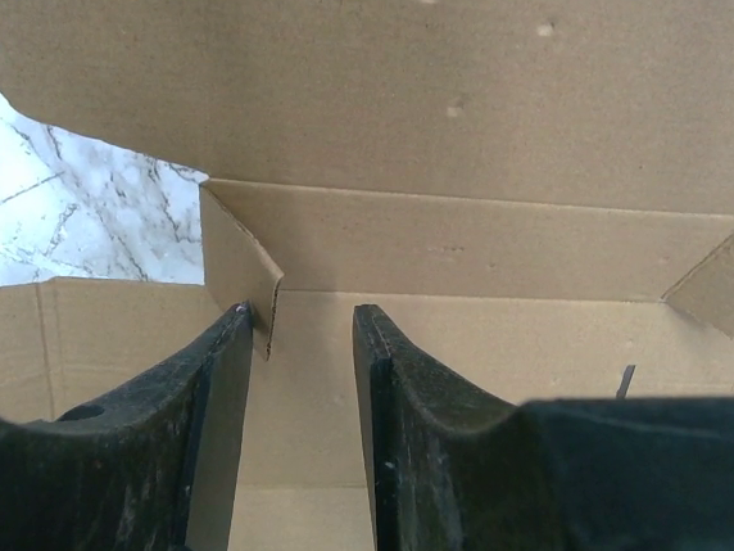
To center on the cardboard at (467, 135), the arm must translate right.
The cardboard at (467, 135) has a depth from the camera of 130 mm.
